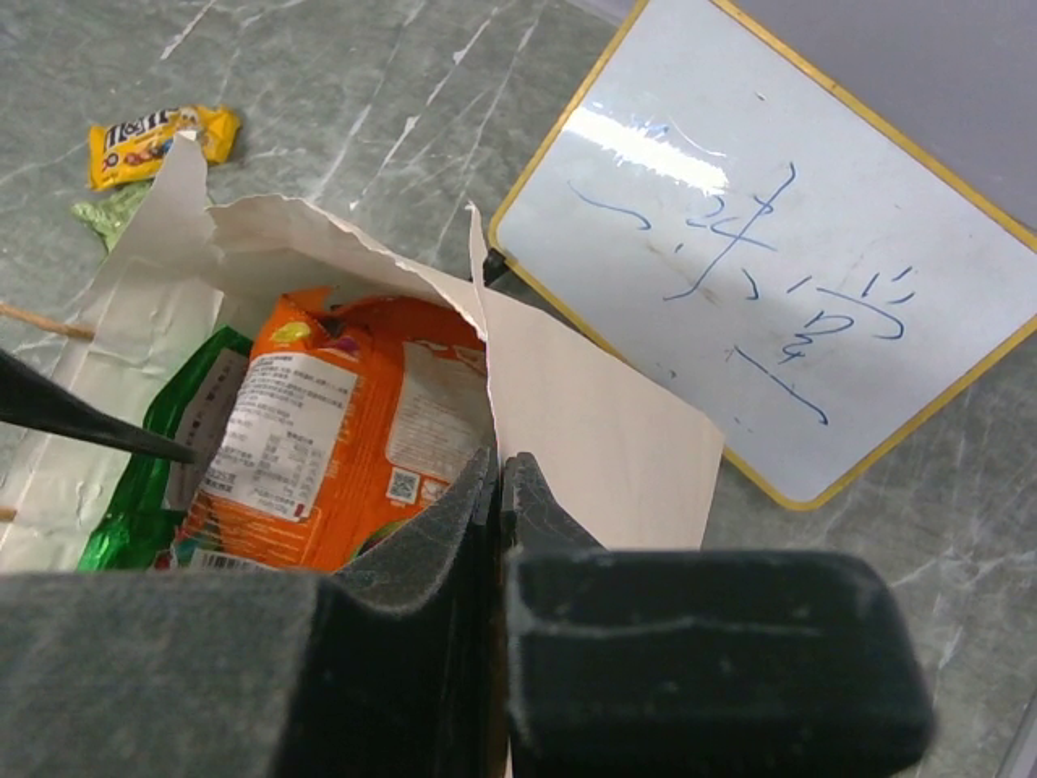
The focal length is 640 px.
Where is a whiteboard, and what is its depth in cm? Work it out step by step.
Position in the image: (715, 211)
Opposite edges: (567, 111), (946, 399)
Apparent size = sqrt((946 - 567)^2 + (399 - 111)^2) = 476 px
True size: about 29.6 cm
Depth = focal length * true size / apparent size = 640 * 29.6 / 476 = 39.8 cm
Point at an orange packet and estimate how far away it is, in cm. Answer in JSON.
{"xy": [362, 414], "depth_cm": 25.9}
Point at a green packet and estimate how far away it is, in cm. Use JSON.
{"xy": [192, 406], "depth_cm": 27.1}
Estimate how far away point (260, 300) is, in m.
0.29
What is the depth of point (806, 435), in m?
0.41
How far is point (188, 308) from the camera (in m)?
0.28
